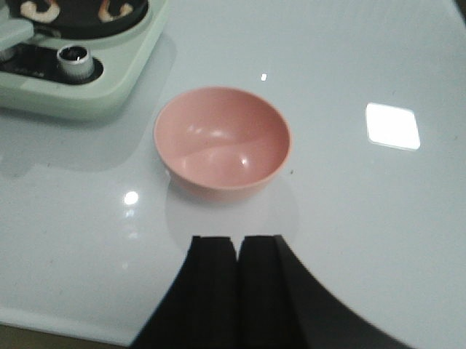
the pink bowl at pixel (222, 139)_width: 132 millimetres
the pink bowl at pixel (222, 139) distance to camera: 408 millimetres
